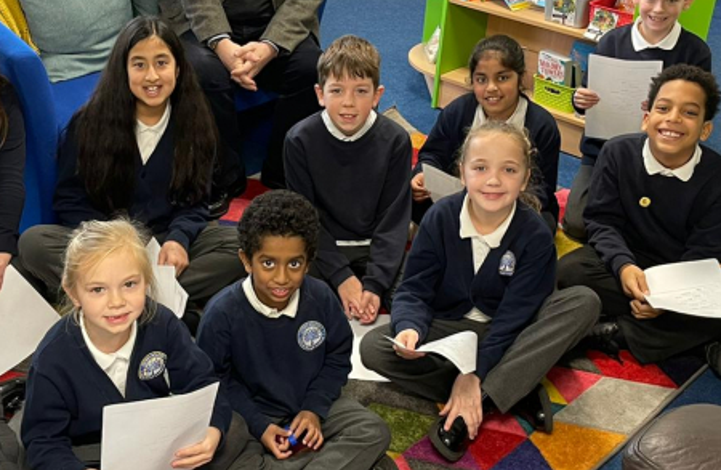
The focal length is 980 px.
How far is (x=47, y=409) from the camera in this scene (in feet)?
6.24

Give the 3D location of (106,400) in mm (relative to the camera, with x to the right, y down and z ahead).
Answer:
(-506, 329, 1941)

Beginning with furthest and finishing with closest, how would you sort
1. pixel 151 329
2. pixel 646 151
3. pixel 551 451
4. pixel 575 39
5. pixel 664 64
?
pixel 575 39 → pixel 664 64 → pixel 646 151 → pixel 551 451 → pixel 151 329

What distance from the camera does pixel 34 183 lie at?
2799mm

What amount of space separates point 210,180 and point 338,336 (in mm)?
777

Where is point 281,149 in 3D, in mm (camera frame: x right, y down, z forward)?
(-275, -294, 3385)

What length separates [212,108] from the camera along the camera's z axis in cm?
325

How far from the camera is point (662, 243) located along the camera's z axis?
281cm

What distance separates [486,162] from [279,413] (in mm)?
753

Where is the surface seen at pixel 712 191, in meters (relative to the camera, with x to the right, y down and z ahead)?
(0.95, -0.12, 2.74)

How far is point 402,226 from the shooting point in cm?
278

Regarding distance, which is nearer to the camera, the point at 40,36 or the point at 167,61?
the point at 167,61

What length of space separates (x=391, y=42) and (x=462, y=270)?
2.73 m

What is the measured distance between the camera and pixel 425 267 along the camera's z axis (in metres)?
2.47

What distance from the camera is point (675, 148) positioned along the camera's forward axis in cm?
273

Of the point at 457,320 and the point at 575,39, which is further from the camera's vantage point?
the point at 575,39

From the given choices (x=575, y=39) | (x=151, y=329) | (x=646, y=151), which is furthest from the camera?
(x=575, y=39)

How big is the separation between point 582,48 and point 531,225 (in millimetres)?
1679

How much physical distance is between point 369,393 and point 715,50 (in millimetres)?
3536

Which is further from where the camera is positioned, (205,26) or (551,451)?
(205,26)

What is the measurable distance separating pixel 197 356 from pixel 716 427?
3.22ft

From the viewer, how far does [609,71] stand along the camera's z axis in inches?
128

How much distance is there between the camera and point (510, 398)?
2.39 meters
